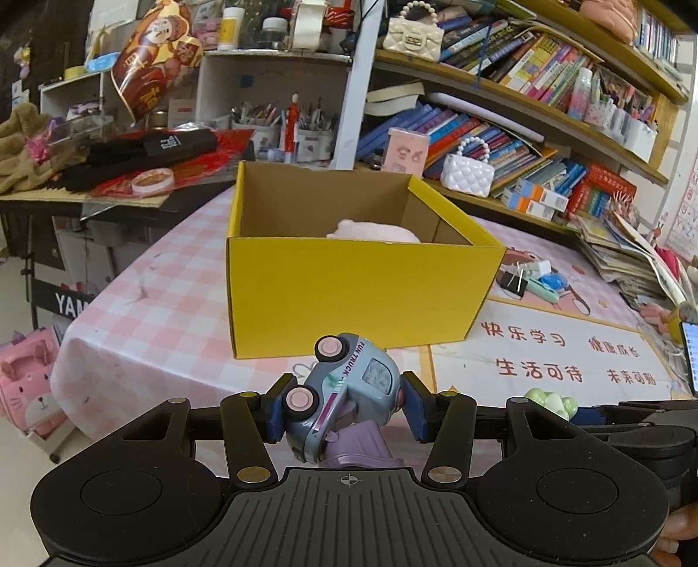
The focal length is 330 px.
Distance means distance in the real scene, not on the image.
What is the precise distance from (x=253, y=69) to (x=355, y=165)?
0.53 meters

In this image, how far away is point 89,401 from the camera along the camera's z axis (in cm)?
29.1

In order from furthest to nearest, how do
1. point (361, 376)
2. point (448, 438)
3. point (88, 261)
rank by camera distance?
1. point (88, 261)
2. point (361, 376)
3. point (448, 438)

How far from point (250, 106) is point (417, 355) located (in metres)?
0.89

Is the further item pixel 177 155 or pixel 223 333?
pixel 177 155

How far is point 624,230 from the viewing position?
1.934ft

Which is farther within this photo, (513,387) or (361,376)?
(513,387)

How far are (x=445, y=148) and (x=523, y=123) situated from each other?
262mm

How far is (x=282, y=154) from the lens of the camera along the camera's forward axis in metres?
0.77

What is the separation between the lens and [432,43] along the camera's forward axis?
20.65 inches

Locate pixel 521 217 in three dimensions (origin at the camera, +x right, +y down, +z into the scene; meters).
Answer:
(0.433, -0.211, 0.735)

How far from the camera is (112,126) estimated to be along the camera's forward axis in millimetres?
573

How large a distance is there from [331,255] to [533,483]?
0.650 ft

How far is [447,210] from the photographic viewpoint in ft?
1.17

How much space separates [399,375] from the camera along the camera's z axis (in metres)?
0.13

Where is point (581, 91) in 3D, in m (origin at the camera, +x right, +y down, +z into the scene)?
(0.585, -0.531, 0.545)

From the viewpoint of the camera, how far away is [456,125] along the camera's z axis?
27.34 inches
